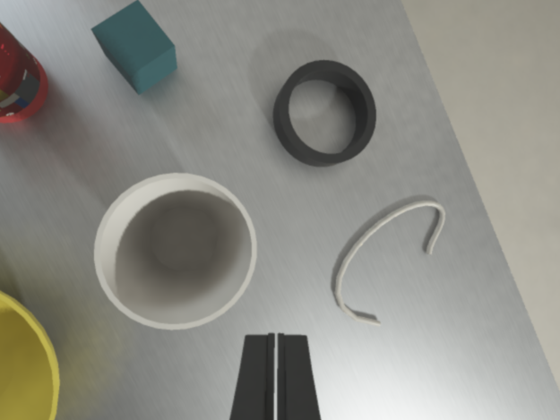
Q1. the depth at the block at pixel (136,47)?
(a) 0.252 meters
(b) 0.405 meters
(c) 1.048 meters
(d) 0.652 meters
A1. a

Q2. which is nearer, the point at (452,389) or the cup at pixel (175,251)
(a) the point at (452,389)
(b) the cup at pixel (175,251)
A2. b

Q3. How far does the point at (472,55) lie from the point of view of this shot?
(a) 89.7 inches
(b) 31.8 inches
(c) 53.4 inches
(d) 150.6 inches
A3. c

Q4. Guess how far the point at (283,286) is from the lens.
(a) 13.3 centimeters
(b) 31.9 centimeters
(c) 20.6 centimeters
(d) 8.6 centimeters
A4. b

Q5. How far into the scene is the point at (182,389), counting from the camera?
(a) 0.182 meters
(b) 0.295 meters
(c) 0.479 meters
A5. b

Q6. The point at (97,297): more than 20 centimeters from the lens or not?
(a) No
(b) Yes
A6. b

